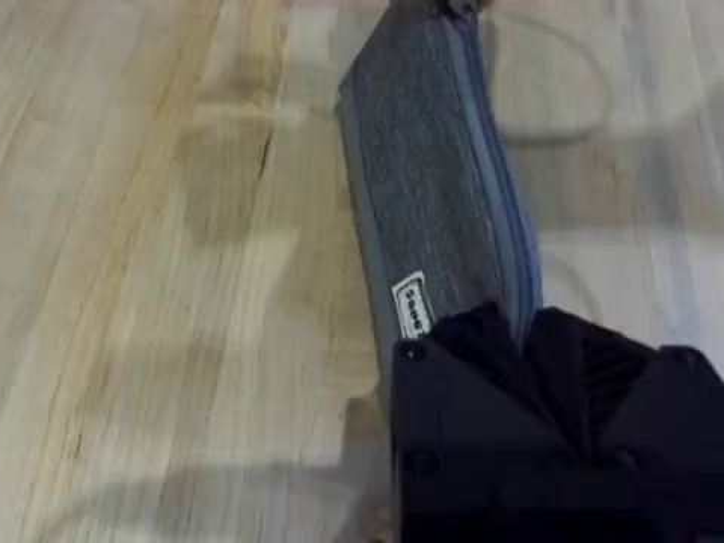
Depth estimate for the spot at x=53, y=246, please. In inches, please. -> 11.3 inches
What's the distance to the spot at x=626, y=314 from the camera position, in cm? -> 29.4 centimetres
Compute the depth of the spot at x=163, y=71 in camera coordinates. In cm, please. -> 34.0 centimetres
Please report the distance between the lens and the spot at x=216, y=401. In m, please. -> 0.261 metres
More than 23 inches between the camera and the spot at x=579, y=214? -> No
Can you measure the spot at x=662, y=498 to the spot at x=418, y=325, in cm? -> 14.6 centimetres
